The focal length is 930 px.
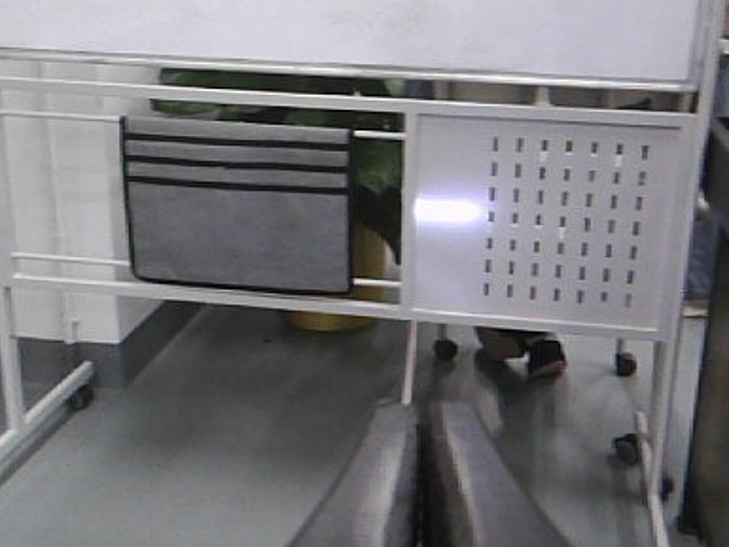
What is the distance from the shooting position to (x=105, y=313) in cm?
216.5

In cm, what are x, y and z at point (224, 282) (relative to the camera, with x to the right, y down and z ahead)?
(-24.5, 1.6, 166.2)

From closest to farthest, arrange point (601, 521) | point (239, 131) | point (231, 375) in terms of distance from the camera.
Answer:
point (239, 131) < point (601, 521) < point (231, 375)

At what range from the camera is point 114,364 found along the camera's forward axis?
2.203 meters

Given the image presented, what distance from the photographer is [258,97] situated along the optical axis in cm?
152.4

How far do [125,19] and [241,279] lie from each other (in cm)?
47.0

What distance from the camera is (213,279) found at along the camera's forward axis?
5.458ft

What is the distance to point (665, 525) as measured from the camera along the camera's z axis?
1672 mm

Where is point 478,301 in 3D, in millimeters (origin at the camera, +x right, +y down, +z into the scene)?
(193, 49, 1589)

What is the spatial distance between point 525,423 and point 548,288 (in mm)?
579

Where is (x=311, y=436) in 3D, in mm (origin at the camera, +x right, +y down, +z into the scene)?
(-111, 344, 2006)

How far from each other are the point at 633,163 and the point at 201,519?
38.78 inches

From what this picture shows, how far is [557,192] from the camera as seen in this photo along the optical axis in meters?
1.493

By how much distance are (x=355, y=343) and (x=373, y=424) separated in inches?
92.48

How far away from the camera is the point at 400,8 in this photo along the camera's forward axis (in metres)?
1.439

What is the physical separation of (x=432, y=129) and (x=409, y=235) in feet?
0.612

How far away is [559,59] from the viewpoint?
1416 mm

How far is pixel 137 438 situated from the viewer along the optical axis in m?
2.010

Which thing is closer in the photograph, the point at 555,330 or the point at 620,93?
the point at 620,93

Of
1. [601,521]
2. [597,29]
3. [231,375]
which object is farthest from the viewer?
[231,375]

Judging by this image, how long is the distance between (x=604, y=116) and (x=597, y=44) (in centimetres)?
11.1

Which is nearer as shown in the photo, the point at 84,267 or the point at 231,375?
the point at 84,267
